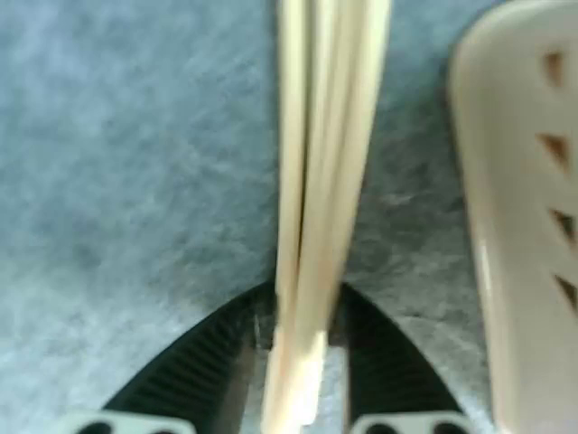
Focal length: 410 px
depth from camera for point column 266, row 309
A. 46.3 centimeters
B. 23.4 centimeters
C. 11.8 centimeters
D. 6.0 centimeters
C.
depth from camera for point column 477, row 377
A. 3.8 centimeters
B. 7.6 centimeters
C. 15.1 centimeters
C.
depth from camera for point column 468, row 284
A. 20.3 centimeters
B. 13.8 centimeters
B.
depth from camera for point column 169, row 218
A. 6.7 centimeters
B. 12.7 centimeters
B.
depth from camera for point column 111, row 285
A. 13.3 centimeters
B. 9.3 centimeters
A.
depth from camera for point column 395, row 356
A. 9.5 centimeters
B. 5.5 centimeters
A.
